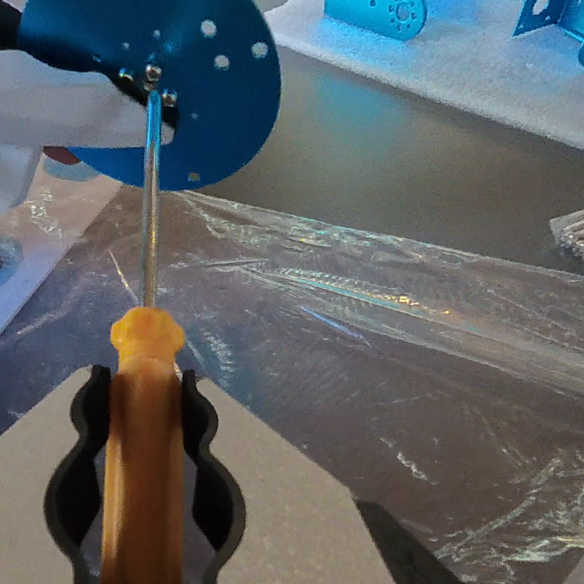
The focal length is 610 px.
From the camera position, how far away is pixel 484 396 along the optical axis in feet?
0.703

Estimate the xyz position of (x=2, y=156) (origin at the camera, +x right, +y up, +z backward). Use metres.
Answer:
(-0.096, 0.044, -0.201)

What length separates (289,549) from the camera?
8.1 centimetres

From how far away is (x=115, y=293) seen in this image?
24.4cm

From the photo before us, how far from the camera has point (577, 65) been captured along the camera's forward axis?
0.357m

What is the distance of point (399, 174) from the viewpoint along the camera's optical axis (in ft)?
0.989

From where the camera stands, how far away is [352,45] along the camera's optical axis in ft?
1.232

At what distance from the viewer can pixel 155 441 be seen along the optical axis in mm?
126

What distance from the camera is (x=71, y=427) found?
10.2 cm

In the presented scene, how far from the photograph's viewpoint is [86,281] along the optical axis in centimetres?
24.9
